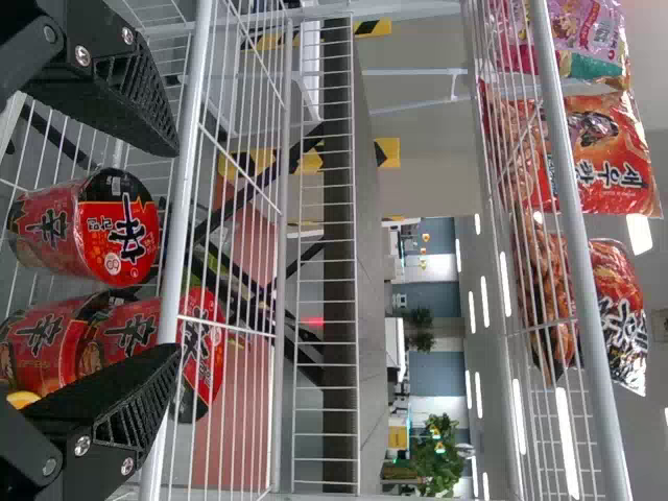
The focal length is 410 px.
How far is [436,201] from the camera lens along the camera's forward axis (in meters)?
2.077

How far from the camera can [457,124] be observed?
1.635 metres

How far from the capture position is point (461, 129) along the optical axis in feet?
5.337

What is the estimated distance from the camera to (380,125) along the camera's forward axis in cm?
169.9
